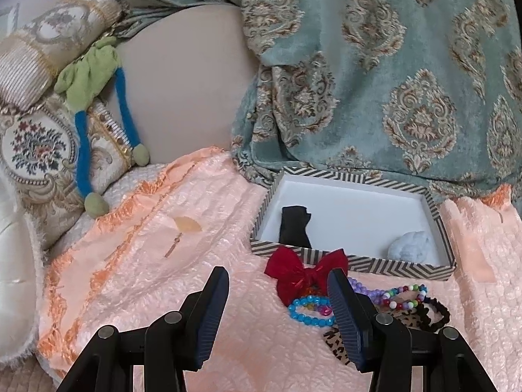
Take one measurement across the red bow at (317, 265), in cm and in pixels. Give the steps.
True size ~ 9.7 cm
Endpoints: (276, 278), (346, 257)
Size in the image = sqrt((346 - 276)**2 + (278 - 257)**2) = 73 px
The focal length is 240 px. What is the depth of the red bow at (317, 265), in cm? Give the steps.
Distance = focal length * true size / size in the image = 240 * 9.7 / 73 = 31.9 cm
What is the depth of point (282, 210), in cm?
41.6
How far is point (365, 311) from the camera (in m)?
0.081
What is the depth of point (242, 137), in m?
0.549
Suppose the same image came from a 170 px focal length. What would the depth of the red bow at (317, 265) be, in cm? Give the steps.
Distance = focal length * true size / size in the image = 170 * 9.7 / 73 = 22.6 cm
